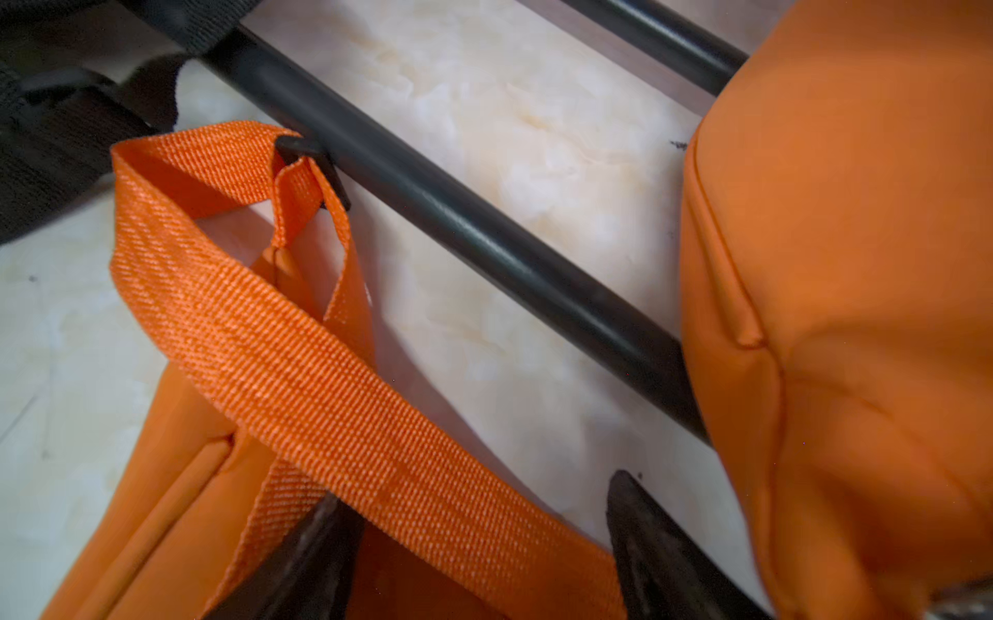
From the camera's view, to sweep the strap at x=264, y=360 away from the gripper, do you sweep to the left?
yes

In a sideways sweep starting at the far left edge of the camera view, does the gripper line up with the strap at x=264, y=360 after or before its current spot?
before

